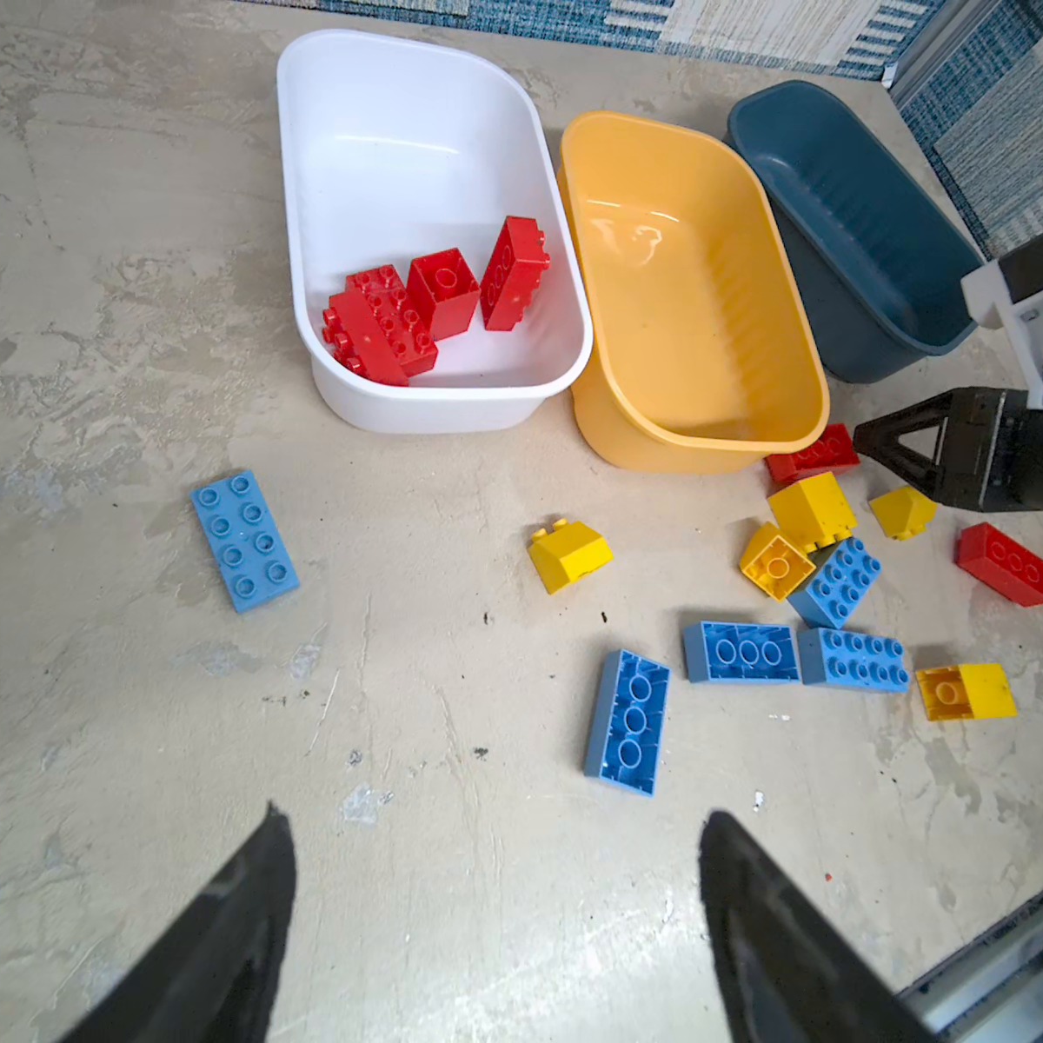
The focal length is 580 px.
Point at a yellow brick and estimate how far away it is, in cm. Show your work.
Position in the image: (567, 552)
Opposite edges: (535, 567), (598, 533)
Size in the image = √((598 - 535)² + (567 - 533)²) = 72 px
Real size ≈ 4.0 cm
Distance from the camera = focal length · real size / size in the image = 580 · 4.0 / 72 = 32.2 cm
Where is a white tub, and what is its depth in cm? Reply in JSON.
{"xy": [410, 132], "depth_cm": 41.7}
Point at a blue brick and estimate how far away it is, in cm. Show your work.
Position in the image: (248, 548)
Opposite edges: (220, 481), (269, 600)
Size in the image = √((269 - 220)² + (600 - 481)²) = 129 px
Real size ≈ 6.4 cm
Distance from the camera = focal length · real size / size in the image = 580 · 6.4 / 129 = 28.8 cm
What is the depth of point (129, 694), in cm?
26.7
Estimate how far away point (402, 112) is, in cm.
40.7
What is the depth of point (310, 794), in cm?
27.4
